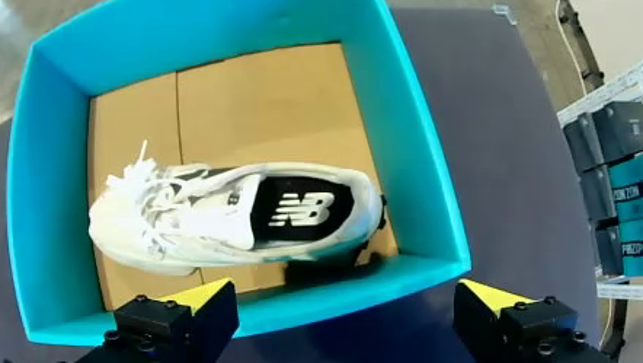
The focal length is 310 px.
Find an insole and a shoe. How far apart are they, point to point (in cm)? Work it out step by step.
Insole: at (280, 204), depth ~ 21.9 cm
Shoe: at (179, 219), depth ~ 20.4 cm
Offset in the image plane ~ 7.8 cm
Depth offset = 21.9 - 20.4 = 1.5 cm
Total distance = sqrt(offset in the image plane**2 + depth offset**2) = sqrt(7.8**2 + 1.5**2) = 7.9 cm
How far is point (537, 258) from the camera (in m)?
0.340
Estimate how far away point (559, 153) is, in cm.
38.4
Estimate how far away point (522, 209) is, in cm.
35.3
